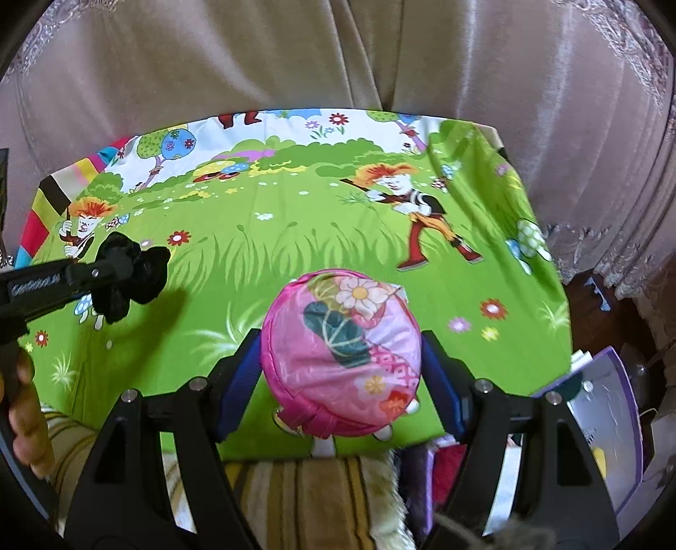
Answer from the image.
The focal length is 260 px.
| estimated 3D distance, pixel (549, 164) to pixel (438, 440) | 73.8 centimetres. |
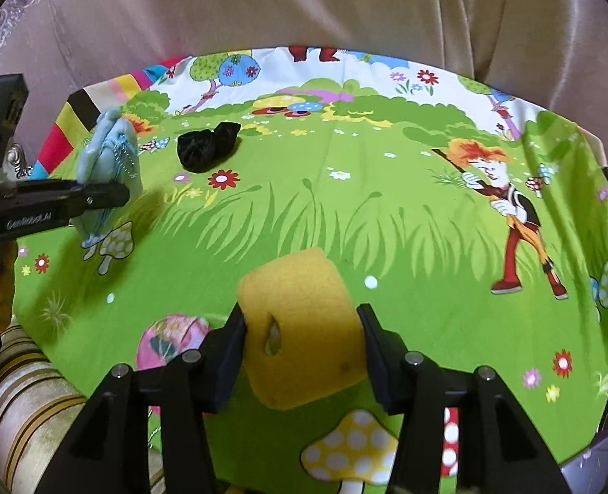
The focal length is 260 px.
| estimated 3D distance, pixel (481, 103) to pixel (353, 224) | 41.7 centimetres. |
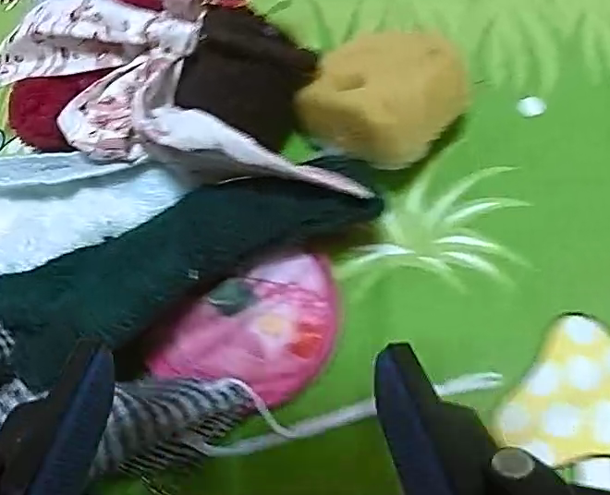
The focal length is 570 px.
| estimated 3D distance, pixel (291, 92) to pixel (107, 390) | 14.6 centimetres. |
